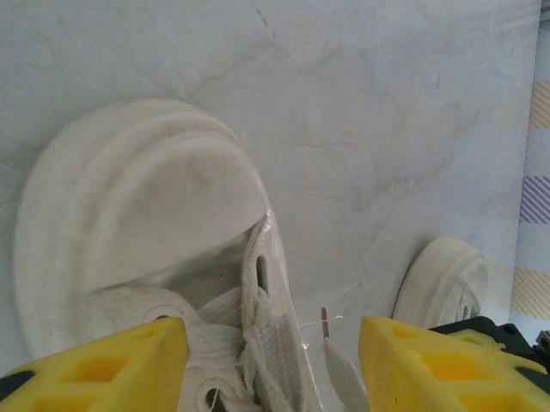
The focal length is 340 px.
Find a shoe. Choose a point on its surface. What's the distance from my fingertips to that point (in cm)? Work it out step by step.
Where the fingertips would meet: pixel (272, 334), depth ≈ 9.3 cm
Shoe: pixel (148, 223), depth ≈ 10.4 cm
Forward = object depth − fingertip depth = 10.4 − 9.3 = 1.1 cm
Right of the fingertips ≈ -3.9 cm
Down from the fingertips ≈ -3.0 cm
Straight-line distance = √(forward² + right² + down²) = √(1.1² + (-3.9)² + (-3.0)²) = 5.0 cm
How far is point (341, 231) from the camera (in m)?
0.246
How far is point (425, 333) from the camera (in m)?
0.077
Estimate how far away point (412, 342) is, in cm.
7.3
